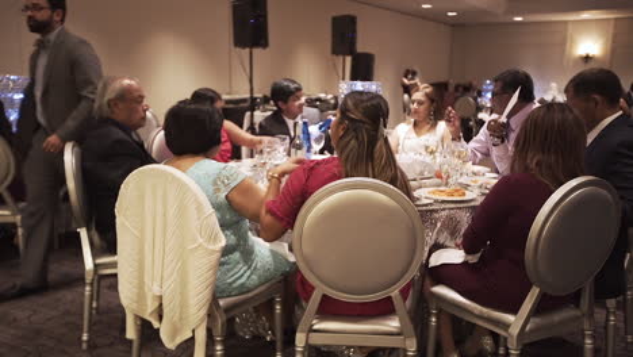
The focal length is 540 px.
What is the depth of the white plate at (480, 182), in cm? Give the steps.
Endpoints: (457, 181), (496, 182)
Actual span ≈ 19.3 cm
Span in the image = √((496 - 457)² + (182 - 181)²) = 39 px
Depth = focal length × actual span / span in the image = 540 × 19.3 / 39 = 267.2 cm
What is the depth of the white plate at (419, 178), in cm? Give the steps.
Endpoints: (408, 178), (434, 176)
Actual span ≈ 12.4 cm
Span in the image = √((434 - 408)² + (178 - 176)²) = 26 px
Depth = focal length × actual span / span in the image = 540 × 12.4 / 26 = 257.5 cm
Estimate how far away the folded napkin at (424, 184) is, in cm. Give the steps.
Endpoints: (410, 185), (442, 181)
Actual span ≈ 15.3 cm
Span in the image = √((442 - 410)² + (185 - 181)²) = 32 px
Depth = focal length × actual span / span in the image = 540 × 15.3 / 32 = 258.2 cm
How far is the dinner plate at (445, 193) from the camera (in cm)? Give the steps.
Endpoints: (414, 194), (477, 194)
Actual span ≈ 27.5 cm
Span in the image = 477 - 414 = 63 px
Depth = focal length × actual span / span in the image = 540 × 27.5 / 63 = 235.7 cm
